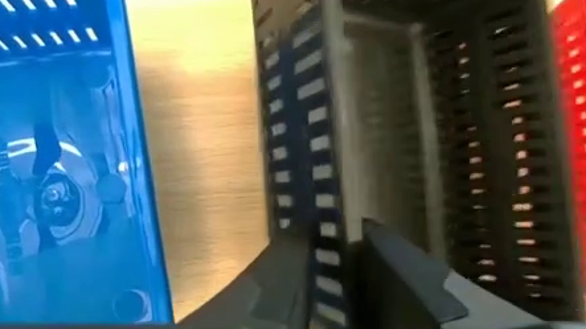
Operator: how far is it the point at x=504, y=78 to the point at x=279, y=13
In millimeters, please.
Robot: 114
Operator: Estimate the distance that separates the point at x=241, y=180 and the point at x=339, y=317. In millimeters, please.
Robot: 122
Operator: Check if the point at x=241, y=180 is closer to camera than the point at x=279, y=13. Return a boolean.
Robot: false
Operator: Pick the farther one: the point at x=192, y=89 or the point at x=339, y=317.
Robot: point at x=192, y=89
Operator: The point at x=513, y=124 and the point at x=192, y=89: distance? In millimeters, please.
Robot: 145
